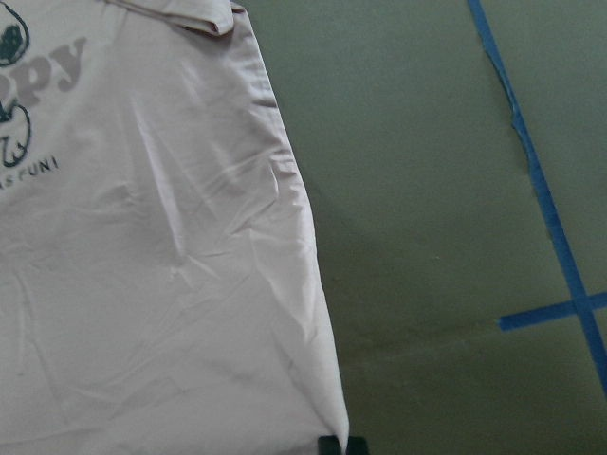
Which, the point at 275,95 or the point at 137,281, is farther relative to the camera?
the point at 275,95

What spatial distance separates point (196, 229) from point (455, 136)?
8.09 inches

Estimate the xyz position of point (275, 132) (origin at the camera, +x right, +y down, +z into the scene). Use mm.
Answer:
(-20, -64, 299)

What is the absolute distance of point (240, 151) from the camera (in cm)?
29.8

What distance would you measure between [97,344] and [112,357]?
0.015m

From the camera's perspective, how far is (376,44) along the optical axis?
0.359 meters

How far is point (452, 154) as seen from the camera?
334 millimetres

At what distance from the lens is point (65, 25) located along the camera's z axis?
34.0 centimetres

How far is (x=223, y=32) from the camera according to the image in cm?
32.5

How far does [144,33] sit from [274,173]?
0.157 meters

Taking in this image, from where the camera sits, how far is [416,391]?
30.2 centimetres

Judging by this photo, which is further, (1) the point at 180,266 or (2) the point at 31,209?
(2) the point at 31,209

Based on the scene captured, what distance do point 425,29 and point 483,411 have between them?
11.55 inches

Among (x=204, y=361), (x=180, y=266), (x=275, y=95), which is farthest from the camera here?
(x=275, y=95)

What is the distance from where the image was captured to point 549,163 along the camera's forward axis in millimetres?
325

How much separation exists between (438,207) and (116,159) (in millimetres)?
236

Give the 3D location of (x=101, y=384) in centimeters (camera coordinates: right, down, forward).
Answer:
(-12.5, 9.7, 26.9)

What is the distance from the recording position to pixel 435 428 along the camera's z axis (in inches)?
11.64

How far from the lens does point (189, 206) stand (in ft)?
0.965

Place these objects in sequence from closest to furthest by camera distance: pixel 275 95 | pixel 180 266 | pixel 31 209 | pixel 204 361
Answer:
pixel 204 361
pixel 180 266
pixel 31 209
pixel 275 95

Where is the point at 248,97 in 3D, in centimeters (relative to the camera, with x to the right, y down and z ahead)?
(-3.9, -9.1, 30.9)

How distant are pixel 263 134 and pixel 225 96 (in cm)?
4.3
